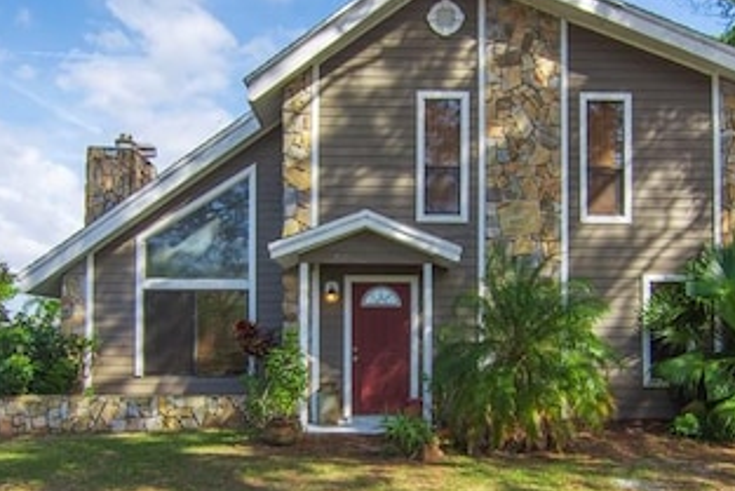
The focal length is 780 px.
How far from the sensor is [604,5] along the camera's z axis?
37.5 ft

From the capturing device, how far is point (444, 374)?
882 centimetres

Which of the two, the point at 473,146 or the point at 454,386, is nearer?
the point at 454,386

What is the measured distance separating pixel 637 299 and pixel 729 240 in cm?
156

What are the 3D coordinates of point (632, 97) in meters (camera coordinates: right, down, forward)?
(3.90, -2.14, 11.71)

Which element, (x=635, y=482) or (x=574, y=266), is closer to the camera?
(x=635, y=482)

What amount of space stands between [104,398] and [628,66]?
899cm

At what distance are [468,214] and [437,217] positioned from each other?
1.48 feet

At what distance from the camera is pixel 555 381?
27.8 ft

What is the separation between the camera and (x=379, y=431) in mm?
10438

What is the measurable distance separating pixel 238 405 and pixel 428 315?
9.84 feet

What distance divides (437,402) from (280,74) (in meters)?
5.16

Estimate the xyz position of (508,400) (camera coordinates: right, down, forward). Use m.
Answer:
(1.53, 1.69, 8.36)

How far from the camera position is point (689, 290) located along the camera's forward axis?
10.1 meters

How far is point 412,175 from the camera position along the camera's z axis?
11581 mm

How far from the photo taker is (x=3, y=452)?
8.93m

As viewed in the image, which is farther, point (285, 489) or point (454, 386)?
point (454, 386)

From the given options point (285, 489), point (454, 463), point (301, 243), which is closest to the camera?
point (285, 489)

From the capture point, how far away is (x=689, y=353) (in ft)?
33.6

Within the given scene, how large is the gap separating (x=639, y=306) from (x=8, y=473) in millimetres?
8525

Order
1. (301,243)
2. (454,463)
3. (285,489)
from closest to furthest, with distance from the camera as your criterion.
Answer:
(285,489), (454,463), (301,243)

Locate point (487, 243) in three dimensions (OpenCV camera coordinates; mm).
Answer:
(1751, -14, 11443)

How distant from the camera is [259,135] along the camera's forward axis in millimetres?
12270
